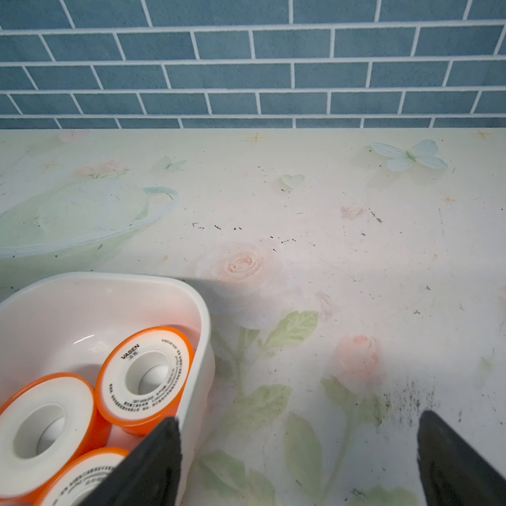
- If the items were listed from top to bottom as they appear in the image, would the white-faced orange spool near (145, 370) come after the orange-rimmed spool near (89, 469)?
(A) no (B) yes
- (A)
- If you swept your gaze across the photo from one side edge to the other, which edge, right or left, should you start from to reach the orange-rimmed spool near (89, 469) as late as possible?
(A) left (B) right
- (B)
- Sliding the camera sideways to get the white storage box near (55, 329) out of the shot quickest, which way should it move, left or right?
(A) left (B) right
- (B)
